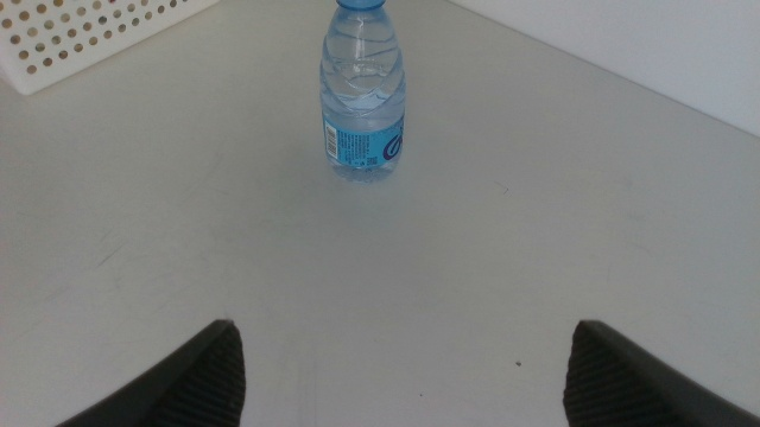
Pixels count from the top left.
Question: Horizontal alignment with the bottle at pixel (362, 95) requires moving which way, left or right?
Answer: Left.

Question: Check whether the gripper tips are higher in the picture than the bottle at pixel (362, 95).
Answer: No.

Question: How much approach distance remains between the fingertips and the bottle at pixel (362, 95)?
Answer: About 282 millimetres.

